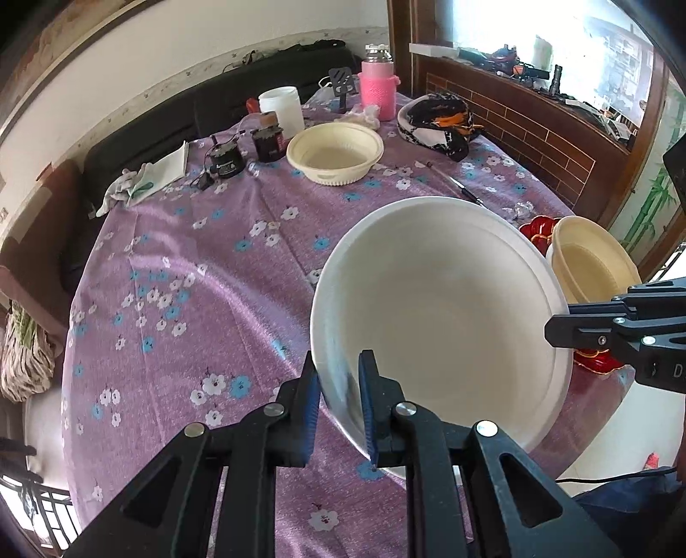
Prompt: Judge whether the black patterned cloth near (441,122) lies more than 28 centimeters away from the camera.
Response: Yep

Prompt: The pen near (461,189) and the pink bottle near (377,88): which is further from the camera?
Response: The pink bottle, I'd say.

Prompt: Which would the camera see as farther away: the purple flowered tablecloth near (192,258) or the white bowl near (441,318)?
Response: I'd go with the purple flowered tablecloth.

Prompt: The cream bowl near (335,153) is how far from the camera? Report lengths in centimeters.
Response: It's roughly 41.3 centimeters from the lens.

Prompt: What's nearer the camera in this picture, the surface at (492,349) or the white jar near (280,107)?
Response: Should be the surface at (492,349).

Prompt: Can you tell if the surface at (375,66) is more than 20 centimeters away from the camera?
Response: Yep

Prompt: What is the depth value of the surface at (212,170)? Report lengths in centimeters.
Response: About 43.4 centimeters from the camera.

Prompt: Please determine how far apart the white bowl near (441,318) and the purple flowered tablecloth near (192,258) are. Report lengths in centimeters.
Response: Approximately 30.2 centimeters.

